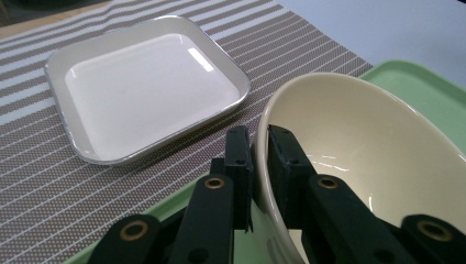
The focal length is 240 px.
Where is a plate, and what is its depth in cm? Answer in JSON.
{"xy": [136, 83], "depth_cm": 22.9}
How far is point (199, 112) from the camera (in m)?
0.211
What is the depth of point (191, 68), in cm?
24.4
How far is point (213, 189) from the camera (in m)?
0.066
